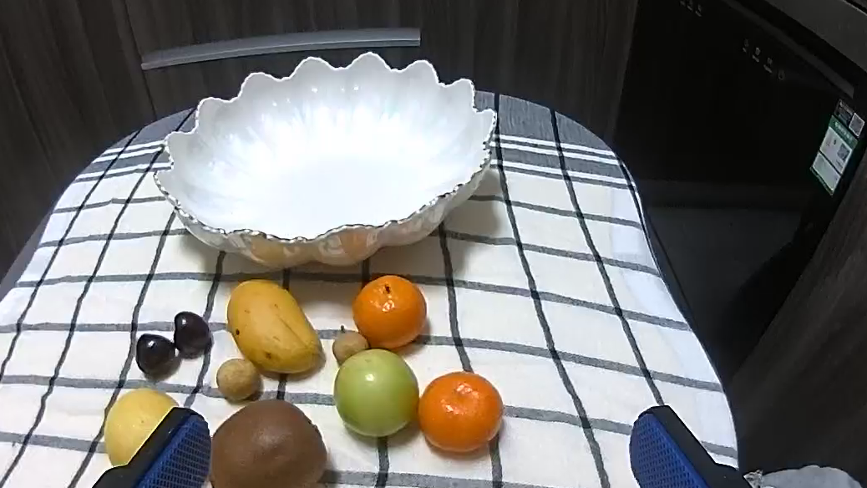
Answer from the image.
- Estimate the offset from the camera to the dishwasher in meters, expressed along x forward, y left, z up.
= 0.493, -0.396, 0.185
- Taking the camera as the origin, where is the kiwi? Express it as x, y, z in meters along x forward, y left, z up.
= 0.228, 0.073, -0.092
- What is the position of the mango expressed in the camera frame? Axes: x forward, y left, z up. Answer in meters.
= 0.307, 0.091, -0.040
- xyz of the green apple relative to the camera, in meters, axes x forward, y left, z up.
= 0.264, 0.022, -0.070
- Relative to the camera, where is the lemon? Axes are x forward, y left, z up; units are meters.
= 0.230, 0.147, -0.084
